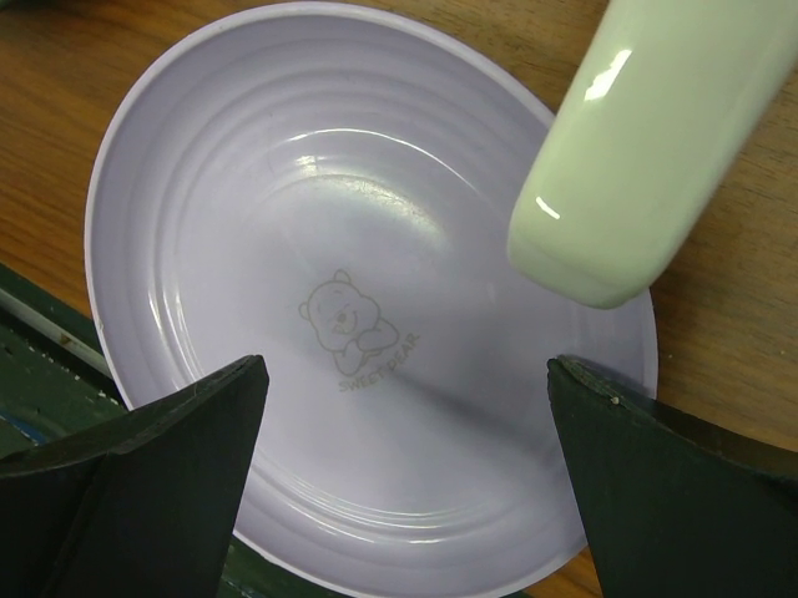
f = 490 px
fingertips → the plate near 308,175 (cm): 7.1
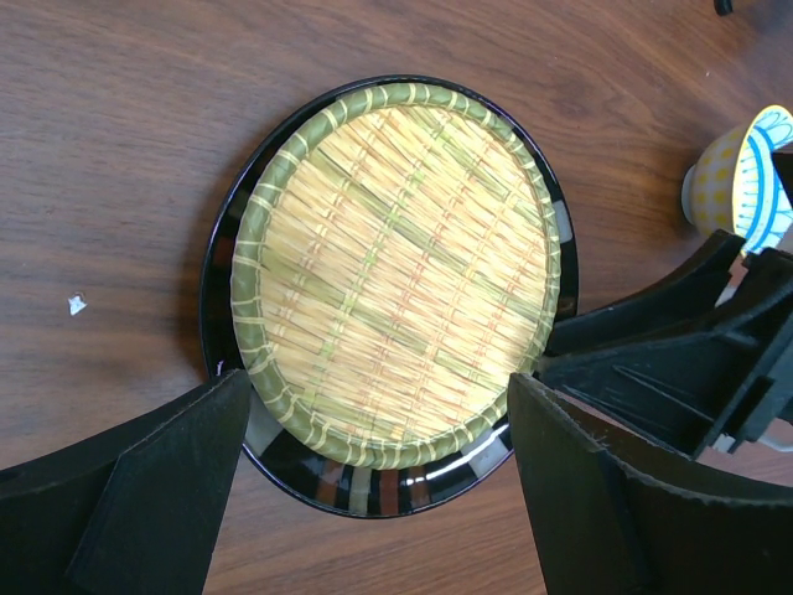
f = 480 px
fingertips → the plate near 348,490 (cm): 11.5
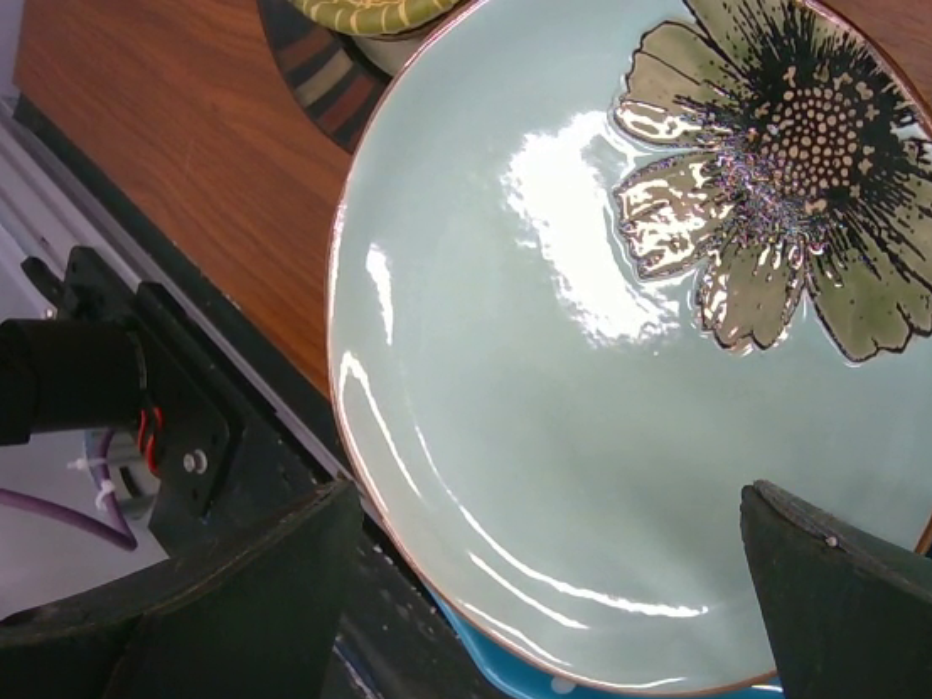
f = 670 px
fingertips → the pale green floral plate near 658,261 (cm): 7.4
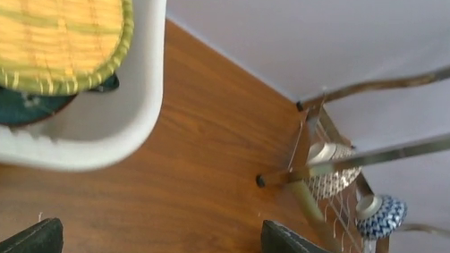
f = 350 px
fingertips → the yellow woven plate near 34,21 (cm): 20.2
